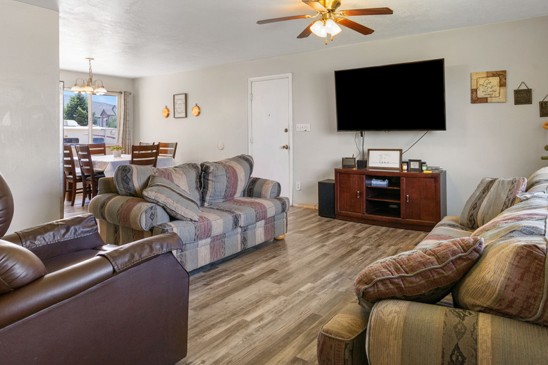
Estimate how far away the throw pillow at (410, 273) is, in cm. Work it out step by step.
Edges: (353, 289), (483, 251)
Actual size ~ 39.3 cm
Size in the image = sqrt((483 - 353)**2 + (289 - 251)**2) = 135 px
Focal length ~ 360 px
Depth = focal length * actual size / size in the image = 360 * 39.3 / 135 = 104.8 cm
